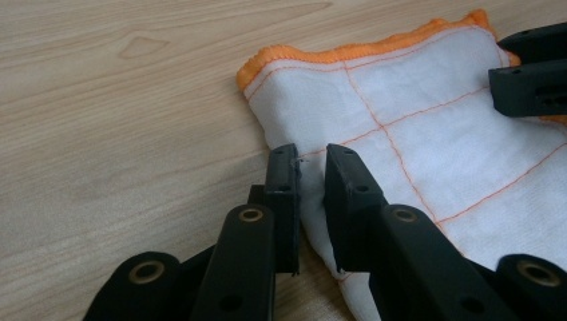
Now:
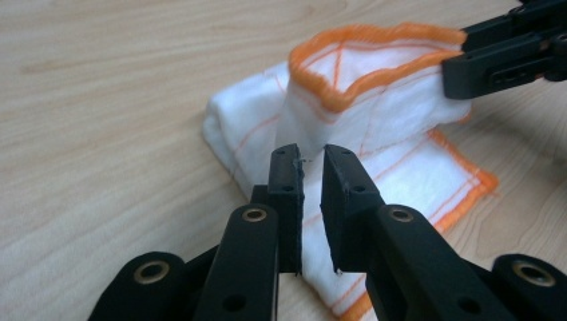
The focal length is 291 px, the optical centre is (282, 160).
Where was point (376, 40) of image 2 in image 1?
moved
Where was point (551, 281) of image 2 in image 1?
on the gripper
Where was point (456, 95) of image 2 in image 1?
moved
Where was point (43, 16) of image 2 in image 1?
[108, 81]
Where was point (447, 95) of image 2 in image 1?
moved
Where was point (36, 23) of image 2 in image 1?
[99, 95]
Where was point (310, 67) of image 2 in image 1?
moved
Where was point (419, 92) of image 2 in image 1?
moved
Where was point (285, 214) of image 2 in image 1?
on the gripper
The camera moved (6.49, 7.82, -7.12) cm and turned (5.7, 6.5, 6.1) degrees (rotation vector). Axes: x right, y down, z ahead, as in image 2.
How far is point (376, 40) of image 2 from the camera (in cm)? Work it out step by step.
Same point in image 1: it moved, so can't triangulate
Depth ≈ 10.5 cm
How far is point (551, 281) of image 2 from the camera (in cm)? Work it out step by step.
Same point in image 1: it moves with the camera, so can't triangulate
Depth ≈ 5.4 cm
